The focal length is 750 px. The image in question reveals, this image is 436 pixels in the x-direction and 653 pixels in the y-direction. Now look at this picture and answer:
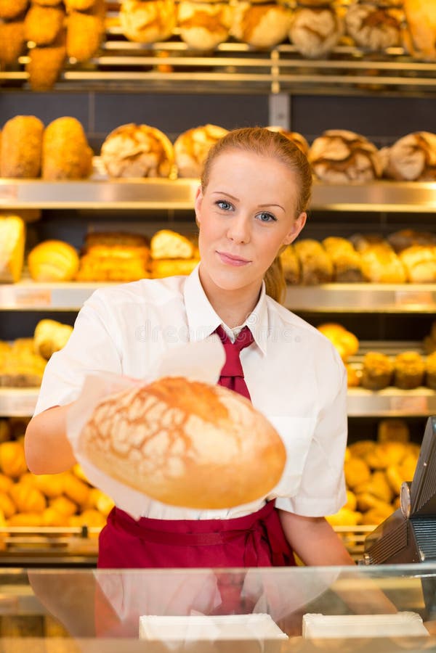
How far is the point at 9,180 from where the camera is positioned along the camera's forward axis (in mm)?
2363

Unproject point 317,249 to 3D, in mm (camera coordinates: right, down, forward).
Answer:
(331, -258, 2521)

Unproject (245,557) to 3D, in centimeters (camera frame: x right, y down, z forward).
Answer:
(5, 38, 123)

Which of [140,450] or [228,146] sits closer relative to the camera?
[140,450]

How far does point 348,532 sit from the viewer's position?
244cm

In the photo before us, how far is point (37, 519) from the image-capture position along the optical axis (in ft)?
8.05

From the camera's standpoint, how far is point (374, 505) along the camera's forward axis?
2520mm

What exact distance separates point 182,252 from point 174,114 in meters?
0.72

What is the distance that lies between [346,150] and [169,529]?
166 cm

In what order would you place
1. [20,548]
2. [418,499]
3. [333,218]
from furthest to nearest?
[333,218], [20,548], [418,499]

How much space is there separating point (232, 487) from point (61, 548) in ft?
6.68

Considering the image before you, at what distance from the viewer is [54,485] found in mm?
2504

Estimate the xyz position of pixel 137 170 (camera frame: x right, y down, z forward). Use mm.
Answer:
(-258, -502, 2422)

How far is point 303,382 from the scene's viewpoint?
124 centimetres

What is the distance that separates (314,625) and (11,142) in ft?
6.72

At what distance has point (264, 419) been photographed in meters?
0.55

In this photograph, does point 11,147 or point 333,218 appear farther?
point 333,218

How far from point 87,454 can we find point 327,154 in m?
2.11

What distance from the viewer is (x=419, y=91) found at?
295 centimetres

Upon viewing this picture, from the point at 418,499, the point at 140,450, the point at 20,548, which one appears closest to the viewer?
the point at 140,450

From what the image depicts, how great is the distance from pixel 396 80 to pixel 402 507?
214 cm

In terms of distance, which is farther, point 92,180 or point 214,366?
point 92,180

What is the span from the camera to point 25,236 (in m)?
2.67
